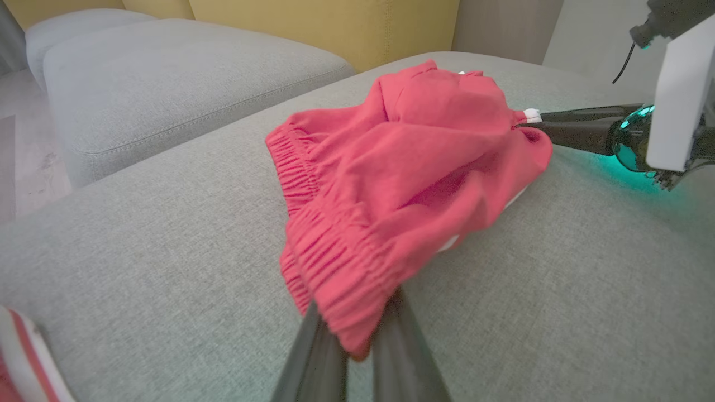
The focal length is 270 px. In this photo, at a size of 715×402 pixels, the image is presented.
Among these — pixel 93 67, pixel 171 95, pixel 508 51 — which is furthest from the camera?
pixel 508 51

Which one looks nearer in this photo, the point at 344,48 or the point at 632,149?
the point at 632,149

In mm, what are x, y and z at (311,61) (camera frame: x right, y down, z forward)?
(-97, -320, 568)

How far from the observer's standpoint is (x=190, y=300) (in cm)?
13.9

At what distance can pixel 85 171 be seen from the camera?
372 mm

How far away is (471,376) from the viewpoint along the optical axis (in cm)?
11.8

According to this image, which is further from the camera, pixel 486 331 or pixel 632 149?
pixel 632 149

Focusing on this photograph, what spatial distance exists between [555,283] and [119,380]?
21.9 cm

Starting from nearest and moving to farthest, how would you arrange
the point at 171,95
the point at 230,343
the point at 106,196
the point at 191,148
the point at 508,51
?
1. the point at 230,343
2. the point at 106,196
3. the point at 191,148
4. the point at 171,95
5. the point at 508,51

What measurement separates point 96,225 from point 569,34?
1137mm

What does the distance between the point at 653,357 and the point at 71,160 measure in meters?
0.644

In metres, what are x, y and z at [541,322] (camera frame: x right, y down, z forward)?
(0.093, 0.055, 0.135)

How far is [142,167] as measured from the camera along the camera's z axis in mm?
250

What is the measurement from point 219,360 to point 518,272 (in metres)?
0.159

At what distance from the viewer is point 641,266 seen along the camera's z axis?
0.532ft

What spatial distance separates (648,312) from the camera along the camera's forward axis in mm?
143

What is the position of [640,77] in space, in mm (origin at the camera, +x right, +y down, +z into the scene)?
(791, -382, 715)

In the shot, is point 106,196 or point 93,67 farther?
point 93,67

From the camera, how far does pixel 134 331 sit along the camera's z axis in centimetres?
12.8

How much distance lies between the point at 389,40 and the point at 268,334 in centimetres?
65.9

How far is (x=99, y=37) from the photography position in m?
0.801

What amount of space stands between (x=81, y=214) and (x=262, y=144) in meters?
0.149

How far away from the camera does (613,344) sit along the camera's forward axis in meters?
0.130
